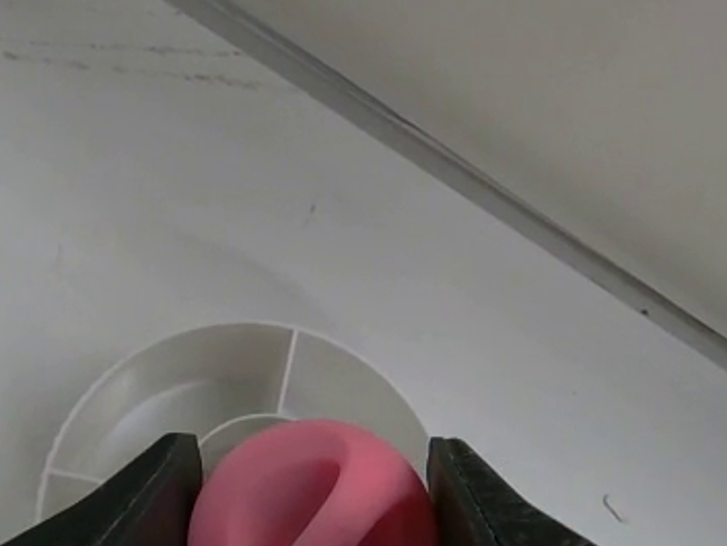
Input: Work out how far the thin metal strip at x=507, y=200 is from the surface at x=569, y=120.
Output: 0.07 metres
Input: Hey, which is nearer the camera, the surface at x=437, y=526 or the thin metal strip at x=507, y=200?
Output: The surface at x=437, y=526
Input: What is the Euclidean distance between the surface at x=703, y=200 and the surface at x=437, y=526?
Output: 0.36 metres
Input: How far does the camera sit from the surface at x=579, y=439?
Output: 0.43 metres
